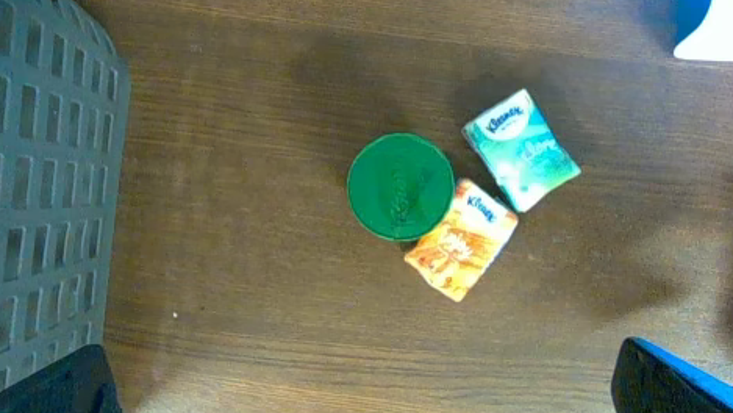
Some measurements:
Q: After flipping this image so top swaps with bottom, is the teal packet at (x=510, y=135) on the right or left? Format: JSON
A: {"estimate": "right"}
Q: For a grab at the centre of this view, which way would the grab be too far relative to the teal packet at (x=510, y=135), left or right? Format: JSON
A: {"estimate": "left"}
